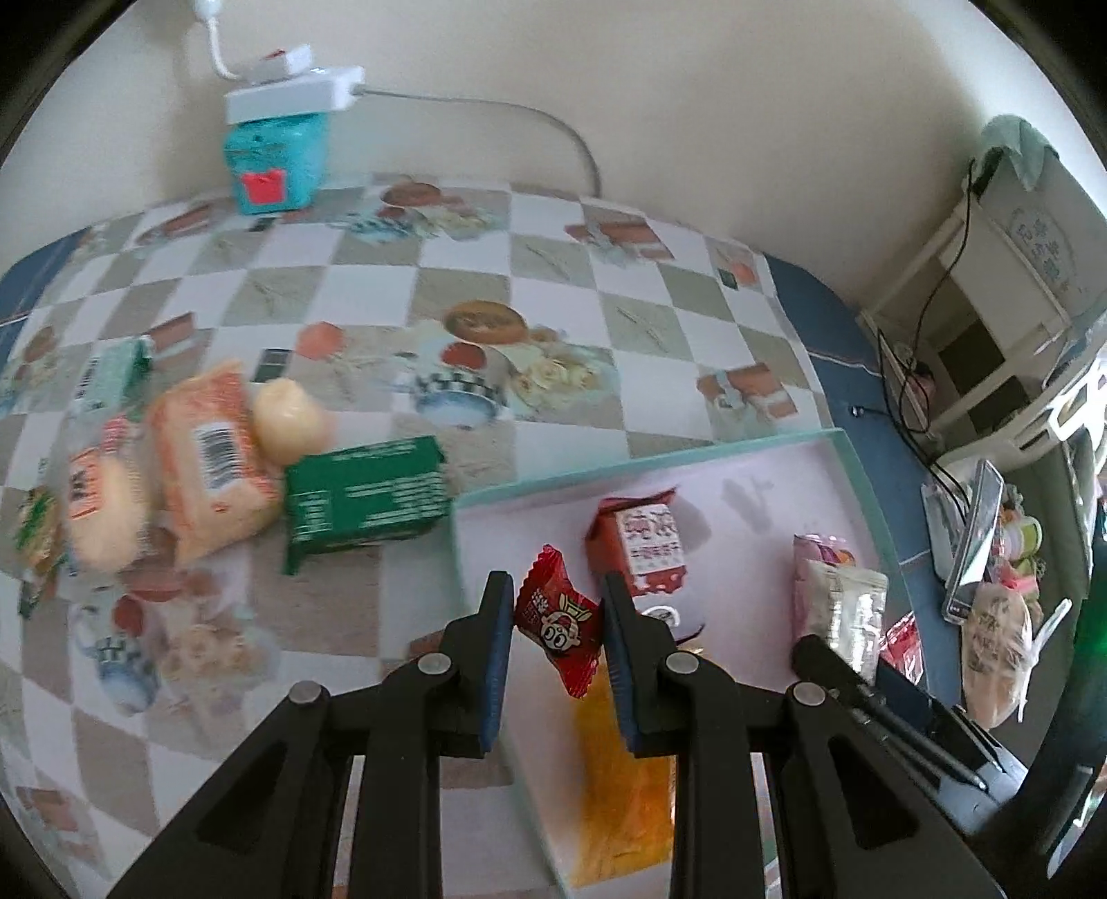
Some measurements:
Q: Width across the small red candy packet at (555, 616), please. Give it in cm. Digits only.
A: 1.9
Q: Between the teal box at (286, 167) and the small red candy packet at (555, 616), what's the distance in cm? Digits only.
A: 36.6
